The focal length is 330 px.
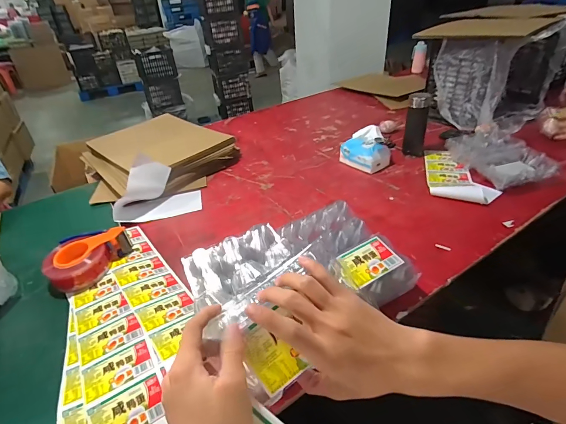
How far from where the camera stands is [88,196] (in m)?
1.04

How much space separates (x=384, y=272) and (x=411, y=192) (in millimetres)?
421

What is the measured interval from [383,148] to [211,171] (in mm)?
567

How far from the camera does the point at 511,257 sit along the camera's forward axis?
5.047ft

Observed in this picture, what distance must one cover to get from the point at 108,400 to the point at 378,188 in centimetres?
79.8

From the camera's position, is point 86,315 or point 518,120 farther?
point 518,120

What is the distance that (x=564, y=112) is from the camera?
116.6 cm

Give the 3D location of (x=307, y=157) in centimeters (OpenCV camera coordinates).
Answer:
(8.6, -19.5, 118.6)

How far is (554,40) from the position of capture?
1.40 meters

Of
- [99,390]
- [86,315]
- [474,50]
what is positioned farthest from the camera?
[474,50]

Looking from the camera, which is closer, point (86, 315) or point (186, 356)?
point (186, 356)

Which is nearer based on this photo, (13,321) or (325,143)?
(13,321)

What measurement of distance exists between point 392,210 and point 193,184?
610 mm

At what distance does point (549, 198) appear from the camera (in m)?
0.89

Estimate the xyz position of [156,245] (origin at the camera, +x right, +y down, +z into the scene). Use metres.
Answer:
(-0.322, 0.085, 0.835)

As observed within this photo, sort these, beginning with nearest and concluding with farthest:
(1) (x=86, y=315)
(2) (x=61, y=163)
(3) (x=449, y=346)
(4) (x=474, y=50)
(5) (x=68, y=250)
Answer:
(3) (x=449, y=346) < (1) (x=86, y=315) < (5) (x=68, y=250) < (4) (x=474, y=50) < (2) (x=61, y=163)

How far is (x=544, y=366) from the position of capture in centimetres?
30.1

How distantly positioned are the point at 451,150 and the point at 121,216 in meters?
1.04

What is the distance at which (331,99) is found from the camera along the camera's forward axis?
1.80 metres

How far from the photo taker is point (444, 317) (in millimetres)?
1802

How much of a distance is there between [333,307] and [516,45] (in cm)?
128.8

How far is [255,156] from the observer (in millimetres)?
1237

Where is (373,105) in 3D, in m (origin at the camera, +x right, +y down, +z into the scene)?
(0.441, -0.523, 1.657)
